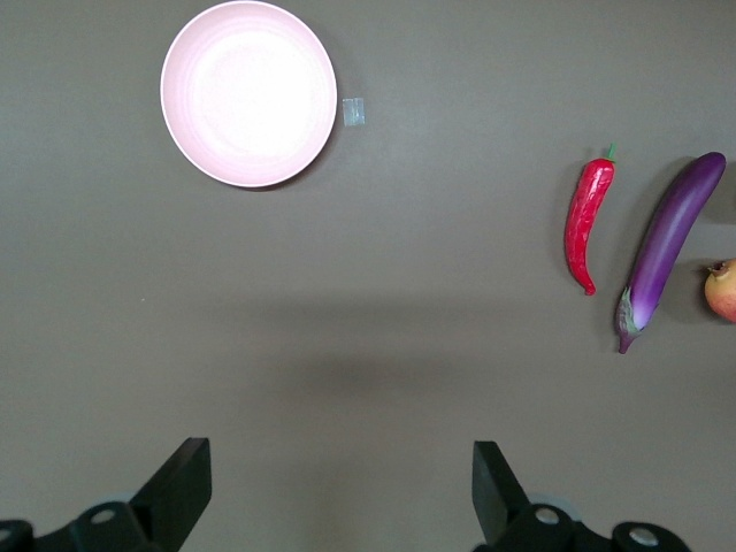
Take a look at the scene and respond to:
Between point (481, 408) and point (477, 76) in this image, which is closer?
point (477, 76)

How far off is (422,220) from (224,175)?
9.24 inches

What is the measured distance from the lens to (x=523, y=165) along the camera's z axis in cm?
52.0

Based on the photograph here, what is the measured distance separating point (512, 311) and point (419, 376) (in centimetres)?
14.1

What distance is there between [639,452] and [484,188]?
399 millimetres

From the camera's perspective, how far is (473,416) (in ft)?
1.86

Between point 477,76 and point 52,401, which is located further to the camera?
point 52,401

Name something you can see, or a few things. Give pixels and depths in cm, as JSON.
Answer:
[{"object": "eggplant", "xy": [667, 247], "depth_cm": 49.9}, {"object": "pink plate", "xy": [248, 92], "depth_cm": 50.3}, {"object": "small pale scrap", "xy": [354, 113], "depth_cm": 51.3}]

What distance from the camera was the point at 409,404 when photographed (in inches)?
22.31

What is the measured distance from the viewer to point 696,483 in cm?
57.9

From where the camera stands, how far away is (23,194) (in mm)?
531

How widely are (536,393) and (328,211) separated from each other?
34.7cm

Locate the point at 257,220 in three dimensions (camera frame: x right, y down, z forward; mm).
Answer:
(-137, -73, 533)

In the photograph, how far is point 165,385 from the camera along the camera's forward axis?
0.57 m

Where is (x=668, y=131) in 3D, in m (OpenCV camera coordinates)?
(0.344, -0.173, 0.511)

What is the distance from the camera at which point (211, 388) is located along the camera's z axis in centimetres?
56.6

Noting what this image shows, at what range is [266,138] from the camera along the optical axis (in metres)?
0.51

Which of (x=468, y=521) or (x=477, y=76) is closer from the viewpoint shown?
(x=477, y=76)
